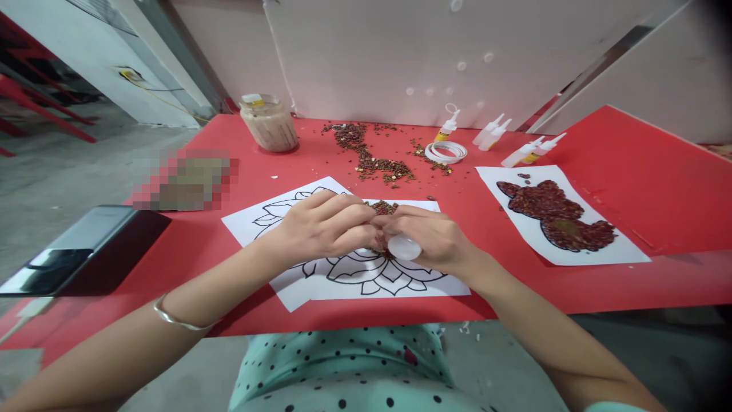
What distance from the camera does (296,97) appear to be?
449 millimetres

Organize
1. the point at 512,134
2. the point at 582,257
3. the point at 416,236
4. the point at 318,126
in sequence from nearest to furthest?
1. the point at 416,236
2. the point at 582,257
3. the point at 318,126
4. the point at 512,134

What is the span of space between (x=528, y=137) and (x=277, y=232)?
764 mm

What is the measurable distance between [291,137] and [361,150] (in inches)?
6.04

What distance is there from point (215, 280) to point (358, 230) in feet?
0.50

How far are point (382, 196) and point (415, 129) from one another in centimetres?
34.4

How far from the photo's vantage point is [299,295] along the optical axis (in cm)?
22.1

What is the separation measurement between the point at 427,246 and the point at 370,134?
0.45 m

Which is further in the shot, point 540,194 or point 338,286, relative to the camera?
point 540,194

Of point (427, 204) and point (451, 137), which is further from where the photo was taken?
point (451, 137)

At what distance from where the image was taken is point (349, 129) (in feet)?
1.56

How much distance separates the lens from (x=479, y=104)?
47.5 cm

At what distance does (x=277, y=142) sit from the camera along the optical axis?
0.36m

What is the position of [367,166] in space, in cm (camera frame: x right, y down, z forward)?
(-0.3, -11.0, 39.1)

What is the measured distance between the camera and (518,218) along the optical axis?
34.3 cm

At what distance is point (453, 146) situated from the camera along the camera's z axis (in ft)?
1.47

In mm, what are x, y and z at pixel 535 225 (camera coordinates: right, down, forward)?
(311, 52, 336)

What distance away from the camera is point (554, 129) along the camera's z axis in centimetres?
55.8

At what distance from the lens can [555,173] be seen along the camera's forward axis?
1.428 feet

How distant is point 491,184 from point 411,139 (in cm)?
25.1

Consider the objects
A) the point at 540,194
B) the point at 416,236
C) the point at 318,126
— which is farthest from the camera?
the point at 318,126

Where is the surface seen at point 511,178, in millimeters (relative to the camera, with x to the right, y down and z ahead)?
(334, -83, 420)

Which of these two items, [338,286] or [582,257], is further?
[582,257]
